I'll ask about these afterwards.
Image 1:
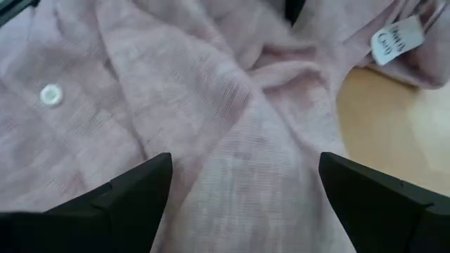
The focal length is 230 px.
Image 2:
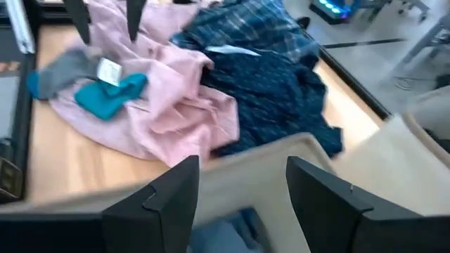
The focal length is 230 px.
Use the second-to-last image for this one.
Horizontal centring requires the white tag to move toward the left.
